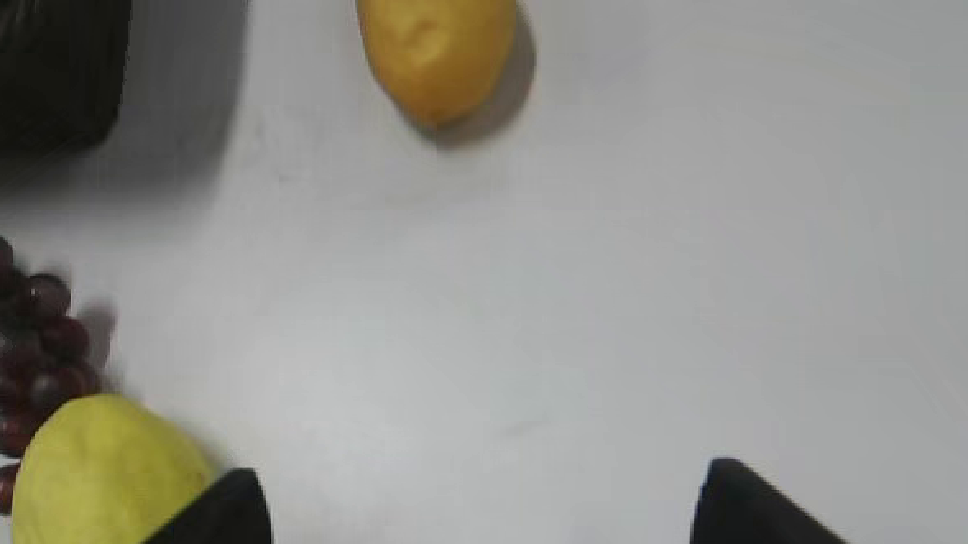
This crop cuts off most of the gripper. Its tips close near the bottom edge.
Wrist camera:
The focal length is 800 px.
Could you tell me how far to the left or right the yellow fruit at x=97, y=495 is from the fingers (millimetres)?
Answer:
118 millimetres left
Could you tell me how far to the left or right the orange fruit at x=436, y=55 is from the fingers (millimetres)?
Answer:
14 millimetres left
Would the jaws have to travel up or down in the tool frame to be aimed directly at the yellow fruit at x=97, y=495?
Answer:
down
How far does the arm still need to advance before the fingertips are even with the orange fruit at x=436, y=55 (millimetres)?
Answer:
226 millimetres
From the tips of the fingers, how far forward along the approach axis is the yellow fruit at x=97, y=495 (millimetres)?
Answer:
115 millimetres
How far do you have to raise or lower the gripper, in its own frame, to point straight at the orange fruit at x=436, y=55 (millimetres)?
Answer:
53 millimetres up
